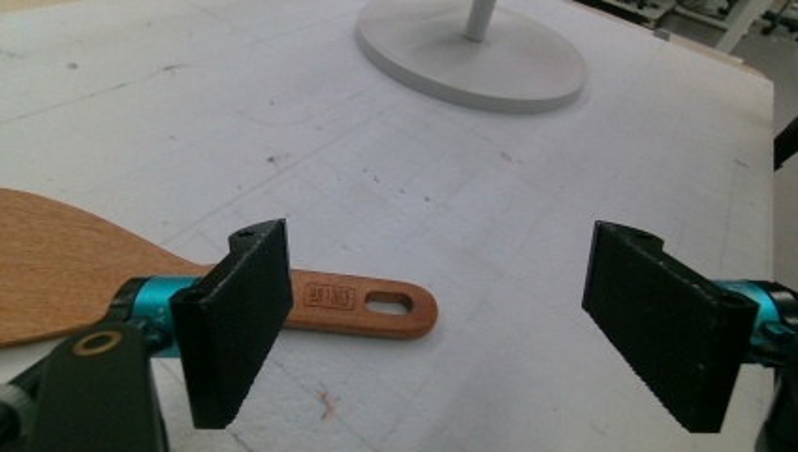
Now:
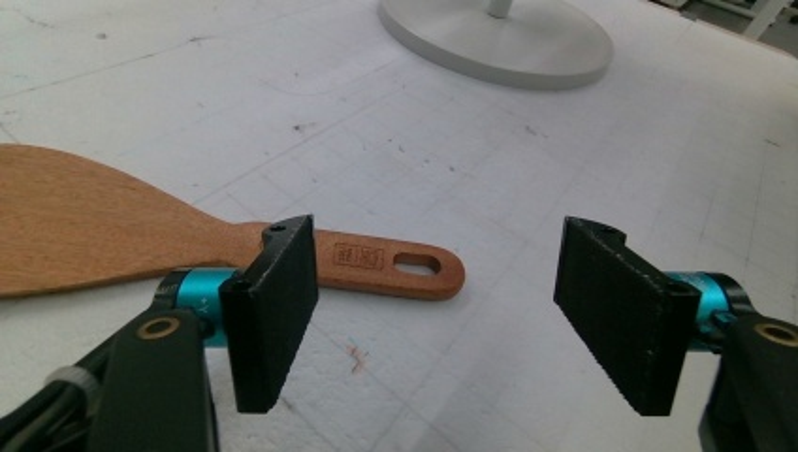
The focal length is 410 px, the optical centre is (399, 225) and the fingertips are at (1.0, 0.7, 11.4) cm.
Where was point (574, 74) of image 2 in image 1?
[551, 97]
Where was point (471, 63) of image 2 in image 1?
[447, 87]
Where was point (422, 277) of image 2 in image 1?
[393, 317]
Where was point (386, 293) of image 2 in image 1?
[357, 333]
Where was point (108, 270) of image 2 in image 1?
[69, 319]
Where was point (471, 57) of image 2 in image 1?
[447, 82]
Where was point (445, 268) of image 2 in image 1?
[417, 306]
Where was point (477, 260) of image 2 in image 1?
[450, 295]
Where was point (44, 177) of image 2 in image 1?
[4, 221]
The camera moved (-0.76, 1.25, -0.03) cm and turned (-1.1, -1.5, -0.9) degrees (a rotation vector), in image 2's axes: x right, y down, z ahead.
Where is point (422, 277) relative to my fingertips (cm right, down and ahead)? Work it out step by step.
Match in image 1: (393, 317)
Lens distortion: small
With the camera's turn undone = (393, 317) rotated by (1.1, 1.5, 0.9) degrees = (402, 309)
Shift in y = 309 − 277 = 32 px
Pixels from centre = 309 − 225 = 84 px
Depth = (focal length × move down − pixels from centre × move ahead) / shift = (410 × 1.25 − 84 × (-0.03)) / 32 = (512.5 − (-2.52)) / 32 = 515.02 / 32 = 16.1 cm
Right of the camera = (x − centre x) × depth / focal length = (422 − 399) × 16.1 / 410 = 0.9 cm
Down from the camera = (y − centre y) × depth / focal length = (277 − 225) × 16.1 / 410 = 2.0 cm
Offset = (right, down, depth) − fingertips = (0.9, 2.0, 16.1) − (1.0, 0.7, 11.4) = (-0.1, 1.3, 4.7) cm
Between the fingers? no
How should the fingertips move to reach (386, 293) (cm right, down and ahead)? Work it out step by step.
Match in image 1: (357, 333)
Lens distortion: small
With the camera's turn undone = (357, 333) rotated by (1.1, 1.5, 0.9) degrees = (366, 324)
Shift in y = 324 − 293 = 31 px
Pixels from centre = 324 − 225 = 99 px
Depth = (focal length × move down − pixels from centre × move ahead) / shift = (410 × 1.25 − 99 × (-0.03)) / 31 = (512.5 − (-2.97)) / 31 = 515.47 / 31 = 16.6 cm
Right of the camera = (x − centre x) × depth / focal length = (386 − 399) × 16.6 / 410 = -0.5 cm
Down from the camera = (y − centre y) × depth / focal length = (293 − 225) × 16.6 / 410 = 2.8 cm
Offset = (right, down, depth) − fingertips = (-0.5, 2.8, 16.6) − (1.0, 0.7, 11.4) = (-1.5, 2.1, 5.2) cm
Between the fingers? no
